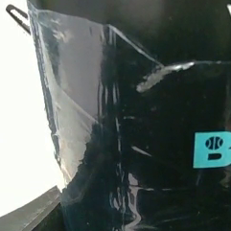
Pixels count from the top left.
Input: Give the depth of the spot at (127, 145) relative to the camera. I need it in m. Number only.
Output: 0.072
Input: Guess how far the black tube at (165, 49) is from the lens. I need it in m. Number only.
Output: 0.060
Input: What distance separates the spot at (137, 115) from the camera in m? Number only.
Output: 0.068
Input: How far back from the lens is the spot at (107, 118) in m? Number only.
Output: 0.071
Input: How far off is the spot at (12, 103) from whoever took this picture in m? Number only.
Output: 0.381
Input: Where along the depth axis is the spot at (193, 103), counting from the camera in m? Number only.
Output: 0.064
